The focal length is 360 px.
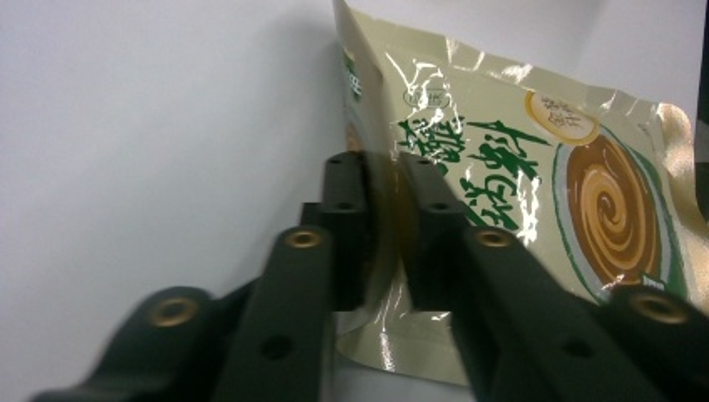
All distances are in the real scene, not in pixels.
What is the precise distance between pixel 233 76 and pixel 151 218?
6.1 centimetres

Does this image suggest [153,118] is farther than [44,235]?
Yes

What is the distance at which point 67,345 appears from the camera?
84 millimetres

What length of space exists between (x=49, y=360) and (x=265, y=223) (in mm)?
58

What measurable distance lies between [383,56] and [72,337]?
0.14 m

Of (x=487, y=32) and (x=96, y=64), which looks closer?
(x=96, y=64)

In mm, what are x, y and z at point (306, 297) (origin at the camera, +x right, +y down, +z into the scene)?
(-8, 16, 61)

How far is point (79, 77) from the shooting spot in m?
0.12

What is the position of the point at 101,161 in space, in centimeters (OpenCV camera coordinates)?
(-7.5, -1.2, 10.7)

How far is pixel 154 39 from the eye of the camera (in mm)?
133

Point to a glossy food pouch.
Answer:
[510,201]

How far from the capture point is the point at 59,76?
11.7 centimetres

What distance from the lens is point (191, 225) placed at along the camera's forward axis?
104mm

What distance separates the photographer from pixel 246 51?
5.55 inches

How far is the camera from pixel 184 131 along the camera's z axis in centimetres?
11.8

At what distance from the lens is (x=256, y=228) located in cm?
10.8

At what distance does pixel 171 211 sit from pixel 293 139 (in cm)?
4.5

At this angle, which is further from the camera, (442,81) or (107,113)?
(442,81)
